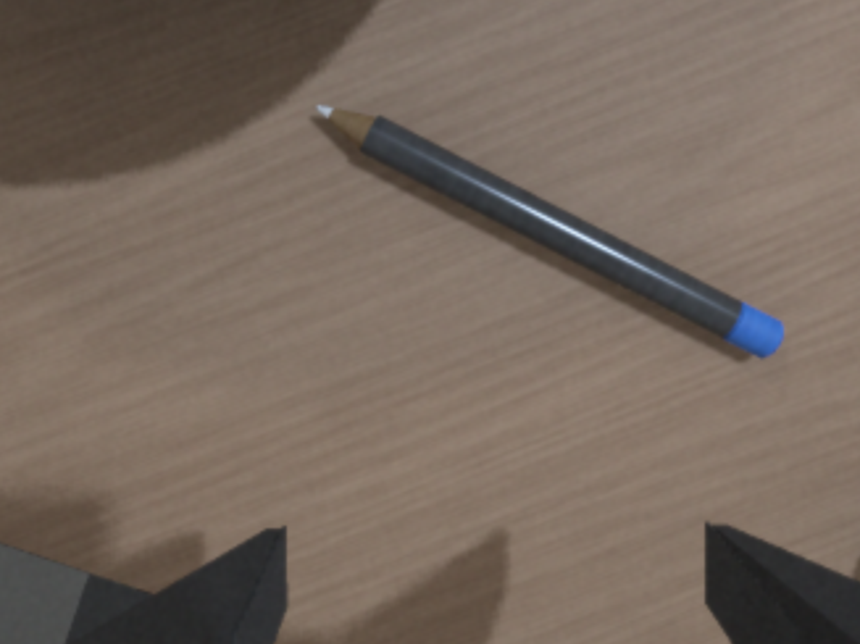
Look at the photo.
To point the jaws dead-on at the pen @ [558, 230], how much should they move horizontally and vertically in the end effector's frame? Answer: 0.019 meters to the right and 0.055 meters up to line up with the pen @ [558, 230].
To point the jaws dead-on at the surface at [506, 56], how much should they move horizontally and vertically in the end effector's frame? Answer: 0.007 meters to the right and 0.097 meters up to line up with the surface at [506, 56].
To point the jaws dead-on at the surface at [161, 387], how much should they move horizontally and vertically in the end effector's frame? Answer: 0.078 meters to the left and 0.016 meters up to line up with the surface at [161, 387].
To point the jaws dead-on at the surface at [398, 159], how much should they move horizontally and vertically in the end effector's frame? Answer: 0.019 meters to the left and 0.071 meters up to line up with the surface at [398, 159].
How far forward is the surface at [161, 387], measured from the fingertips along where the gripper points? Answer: Approx. 0.066 meters.
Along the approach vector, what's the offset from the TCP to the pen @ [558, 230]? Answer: Close to 0.057 meters.
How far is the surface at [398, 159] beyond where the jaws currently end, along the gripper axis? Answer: Approximately 0.057 meters.
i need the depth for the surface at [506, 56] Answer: The camera is 0.202 meters from the surface at [506, 56].
